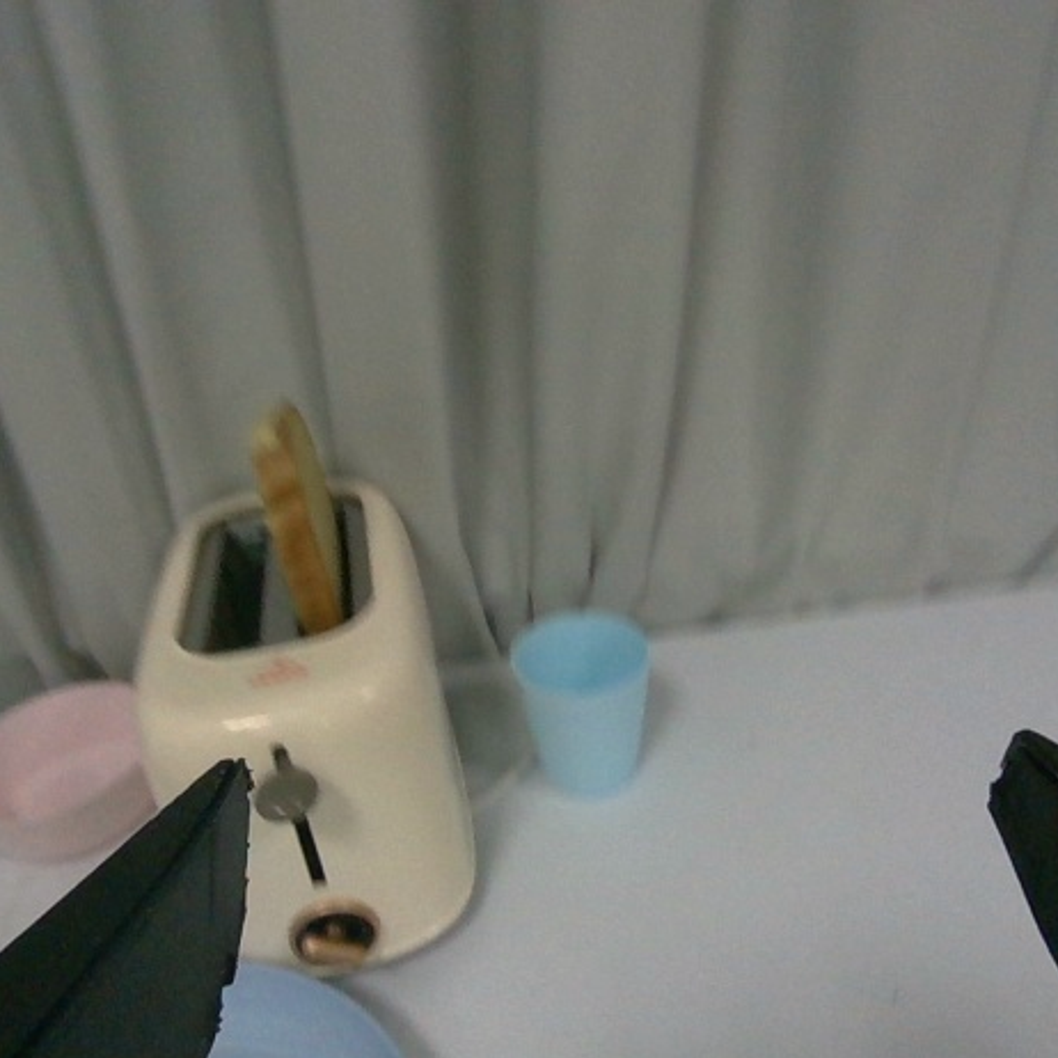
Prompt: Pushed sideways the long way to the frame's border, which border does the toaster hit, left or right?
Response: right

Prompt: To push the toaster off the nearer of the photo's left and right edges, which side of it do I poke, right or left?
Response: right

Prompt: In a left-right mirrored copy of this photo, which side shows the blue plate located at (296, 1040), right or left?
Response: right

